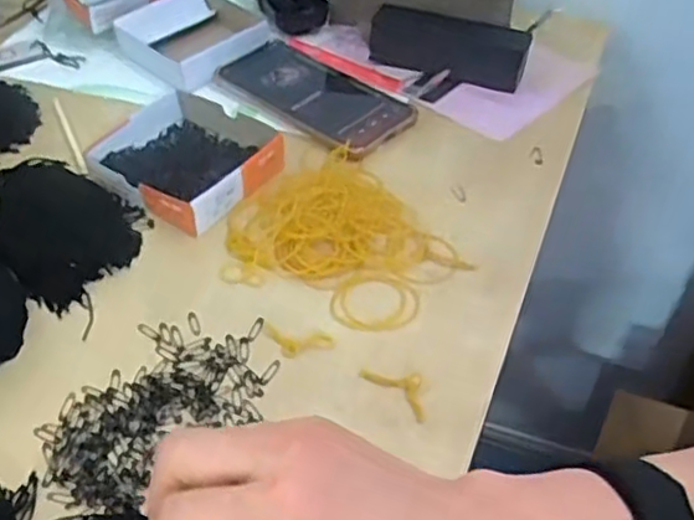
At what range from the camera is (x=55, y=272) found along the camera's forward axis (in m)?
0.482

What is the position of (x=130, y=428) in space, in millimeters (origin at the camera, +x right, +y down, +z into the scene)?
(-118, 92, 405)

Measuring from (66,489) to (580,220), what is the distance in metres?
0.696

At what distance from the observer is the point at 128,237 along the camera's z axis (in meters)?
0.519

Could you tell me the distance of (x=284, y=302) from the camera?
474mm

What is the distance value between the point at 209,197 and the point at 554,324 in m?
0.616

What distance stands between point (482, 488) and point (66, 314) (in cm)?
29.7

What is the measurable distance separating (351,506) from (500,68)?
480 mm

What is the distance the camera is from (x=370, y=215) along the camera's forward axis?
20.70 inches

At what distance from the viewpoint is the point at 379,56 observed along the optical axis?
0.683m

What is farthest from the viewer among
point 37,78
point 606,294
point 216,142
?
point 606,294

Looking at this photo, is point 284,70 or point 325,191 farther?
point 284,70

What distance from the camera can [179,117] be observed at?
0.626 metres

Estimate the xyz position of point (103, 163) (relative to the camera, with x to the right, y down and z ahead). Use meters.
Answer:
(-0.184, -0.073, 0.571)

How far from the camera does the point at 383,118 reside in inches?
23.93

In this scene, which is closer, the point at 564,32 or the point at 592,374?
the point at 564,32

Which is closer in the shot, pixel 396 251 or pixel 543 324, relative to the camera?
pixel 396 251

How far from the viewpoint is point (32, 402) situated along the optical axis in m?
0.420

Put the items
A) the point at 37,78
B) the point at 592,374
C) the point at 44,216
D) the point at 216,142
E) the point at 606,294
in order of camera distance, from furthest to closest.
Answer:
the point at 592,374, the point at 606,294, the point at 37,78, the point at 216,142, the point at 44,216

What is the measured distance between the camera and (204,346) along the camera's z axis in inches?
17.68

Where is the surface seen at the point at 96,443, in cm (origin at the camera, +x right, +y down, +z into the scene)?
(-13.5, 9.9, 39.7)

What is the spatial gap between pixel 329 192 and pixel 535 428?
81.1cm

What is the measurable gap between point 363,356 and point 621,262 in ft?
2.003
